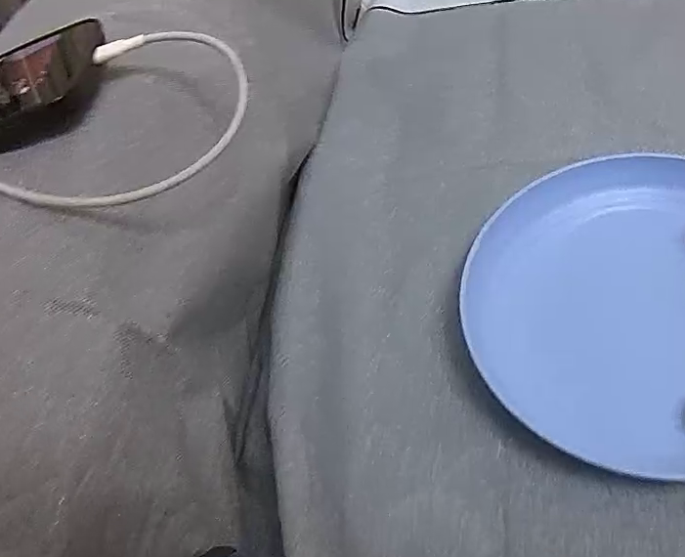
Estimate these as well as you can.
Query: Tell me the distance from the viewpoint to the point at (76, 341). In inches, please.
Result: 9.7 in
Query: Tell me if the point at (278, 297) is beyond 30 in from the camera. Write 1 for yes and 0 for no.
Result: 0
Query: How far does the point at (172, 452) lie from the point of view of this shot in inches?
Result: 10.2 in
Query: how much further is the point at (156, 99) than the point at (72, 192) from the cam
In inches, please.
Result: 1.7 in
Query: Please tell me whether the point at (21, 121) or the point at (30, 508) is farther from the camera.
Result: The point at (21, 121)
